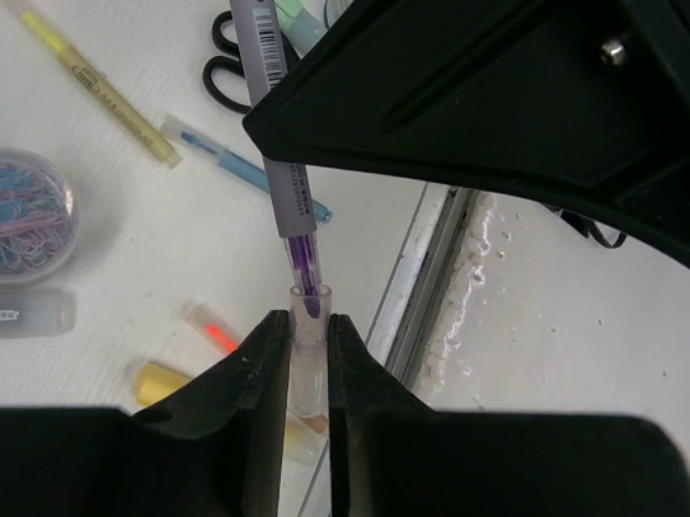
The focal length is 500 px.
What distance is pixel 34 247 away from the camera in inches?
8.54

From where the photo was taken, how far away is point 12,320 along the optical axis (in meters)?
0.236

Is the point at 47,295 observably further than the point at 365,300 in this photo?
No

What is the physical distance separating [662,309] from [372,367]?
51.1 cm

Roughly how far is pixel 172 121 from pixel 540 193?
246mm

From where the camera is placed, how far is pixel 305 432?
31.5cm

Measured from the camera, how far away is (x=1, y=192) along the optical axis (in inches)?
8.47

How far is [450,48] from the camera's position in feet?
0.336

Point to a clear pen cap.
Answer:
(308, 318)

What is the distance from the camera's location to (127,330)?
272mm

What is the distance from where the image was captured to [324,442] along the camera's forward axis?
0.324 meters

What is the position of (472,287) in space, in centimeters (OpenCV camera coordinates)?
(9.8, 2.3, 39.0)

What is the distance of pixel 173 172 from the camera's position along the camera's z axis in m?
0.289

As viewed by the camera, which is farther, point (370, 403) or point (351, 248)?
point (351, 248)

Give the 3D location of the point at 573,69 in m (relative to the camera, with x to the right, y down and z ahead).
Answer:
(0.043, -0.036, 0.096)

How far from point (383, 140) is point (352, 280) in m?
0.232

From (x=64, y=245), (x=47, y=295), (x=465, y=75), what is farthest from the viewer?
(x=47, y=295)
